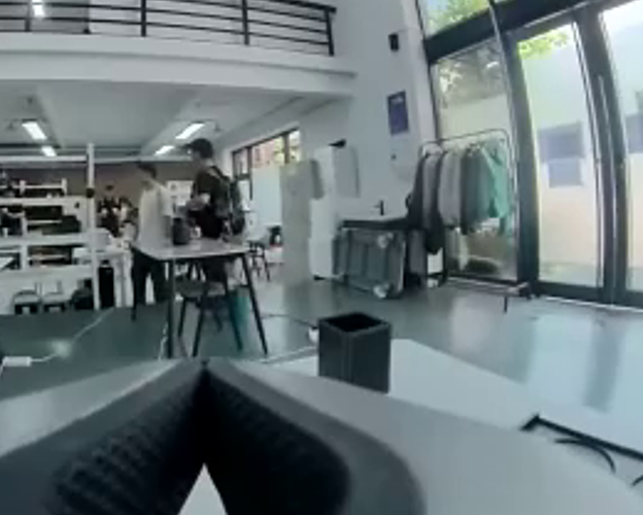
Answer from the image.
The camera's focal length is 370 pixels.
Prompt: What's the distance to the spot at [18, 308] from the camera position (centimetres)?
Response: Relative to the camera, the spot at [18, 308] sits at a depth of 313.0 cm.

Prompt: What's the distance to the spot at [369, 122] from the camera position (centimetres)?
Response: Relative to the camera, the spot at [369, 122] sits at a depth of 469.9 cm.

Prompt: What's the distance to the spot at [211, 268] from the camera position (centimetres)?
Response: Relative to the camera, the spot at [211, 268] sits at a depth of 258.9 cm.

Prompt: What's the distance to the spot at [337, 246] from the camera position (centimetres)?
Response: Relative to the camera, the spot at [337, 246] sits at a depth of 485.1 cm.

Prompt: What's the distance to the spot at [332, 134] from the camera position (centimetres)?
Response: Relative to the camera, the spot at [332, 134] sits at a depth of 531.0 cm.

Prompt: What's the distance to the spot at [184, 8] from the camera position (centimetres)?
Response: Relative to the camera, the spot at [184, 8] sits at a depth of 368.0 cm.

